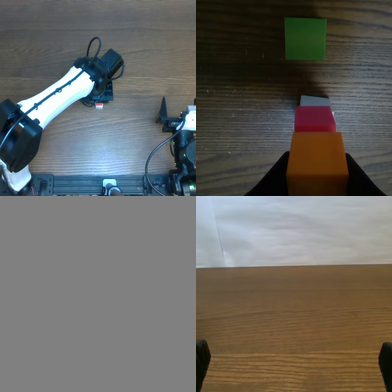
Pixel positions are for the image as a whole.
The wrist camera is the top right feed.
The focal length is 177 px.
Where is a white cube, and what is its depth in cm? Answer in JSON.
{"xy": [315, 101], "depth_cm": 15.1}
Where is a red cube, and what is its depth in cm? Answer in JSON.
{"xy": [315, 118], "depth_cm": 11.2}
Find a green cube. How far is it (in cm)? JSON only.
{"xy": [305, 37], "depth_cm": 11.0}
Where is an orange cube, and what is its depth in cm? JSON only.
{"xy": [318, 159], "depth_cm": 7.8}
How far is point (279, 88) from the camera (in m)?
0.150
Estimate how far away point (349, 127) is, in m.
0.170
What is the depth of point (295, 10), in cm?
12.8
